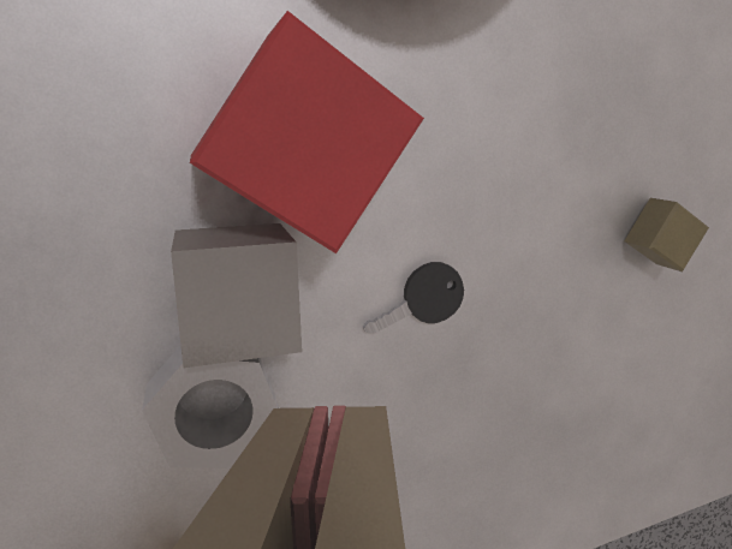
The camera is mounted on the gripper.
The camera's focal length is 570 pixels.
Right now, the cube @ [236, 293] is 8cm from the gripper tips.
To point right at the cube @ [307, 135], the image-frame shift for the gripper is up.
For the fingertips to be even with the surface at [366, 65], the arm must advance 12cm.
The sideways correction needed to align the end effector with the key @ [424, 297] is 2cm to the right.
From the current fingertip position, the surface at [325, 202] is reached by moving 1cm to the left, 3cm up and 7cm forward.
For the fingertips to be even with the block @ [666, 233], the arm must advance 15cm.
